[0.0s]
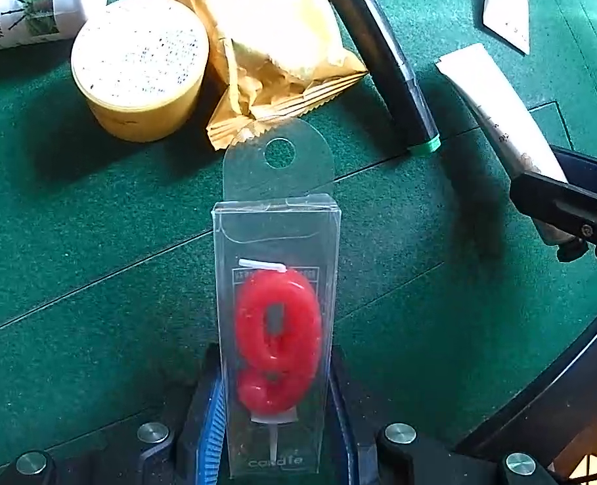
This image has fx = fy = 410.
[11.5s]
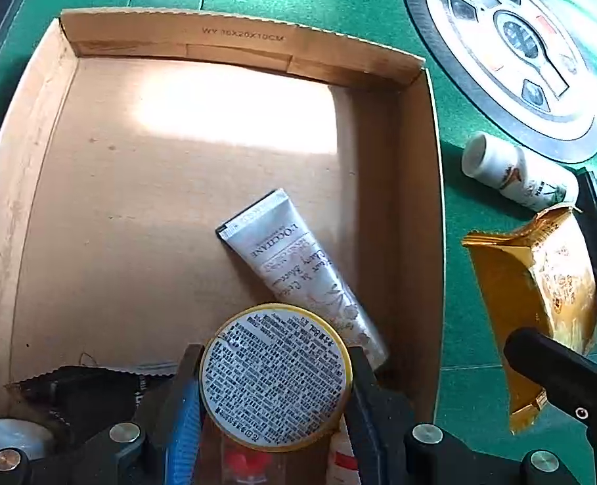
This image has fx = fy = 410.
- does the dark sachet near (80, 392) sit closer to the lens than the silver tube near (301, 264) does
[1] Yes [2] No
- 1
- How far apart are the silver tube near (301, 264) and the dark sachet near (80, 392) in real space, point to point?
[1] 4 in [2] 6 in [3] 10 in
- 1
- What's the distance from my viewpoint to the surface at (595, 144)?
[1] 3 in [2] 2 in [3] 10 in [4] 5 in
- 3
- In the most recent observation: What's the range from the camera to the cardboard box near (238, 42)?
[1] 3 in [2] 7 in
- 2
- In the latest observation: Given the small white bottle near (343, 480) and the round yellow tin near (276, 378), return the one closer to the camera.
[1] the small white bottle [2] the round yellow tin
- 2
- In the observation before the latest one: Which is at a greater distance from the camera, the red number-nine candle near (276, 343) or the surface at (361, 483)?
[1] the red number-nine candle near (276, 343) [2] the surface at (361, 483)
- 1
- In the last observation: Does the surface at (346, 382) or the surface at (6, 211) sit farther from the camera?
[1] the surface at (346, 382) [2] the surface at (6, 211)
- 2
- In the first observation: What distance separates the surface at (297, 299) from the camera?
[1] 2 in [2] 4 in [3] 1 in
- 2
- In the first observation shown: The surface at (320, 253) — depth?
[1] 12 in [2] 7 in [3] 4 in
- 3
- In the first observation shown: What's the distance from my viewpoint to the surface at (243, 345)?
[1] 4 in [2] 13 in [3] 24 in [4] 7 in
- 1
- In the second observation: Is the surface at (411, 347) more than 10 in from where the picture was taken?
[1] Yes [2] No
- 2
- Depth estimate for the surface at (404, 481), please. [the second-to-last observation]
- 2 in
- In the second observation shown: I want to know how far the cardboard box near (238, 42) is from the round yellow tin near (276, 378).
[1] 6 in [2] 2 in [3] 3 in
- 1
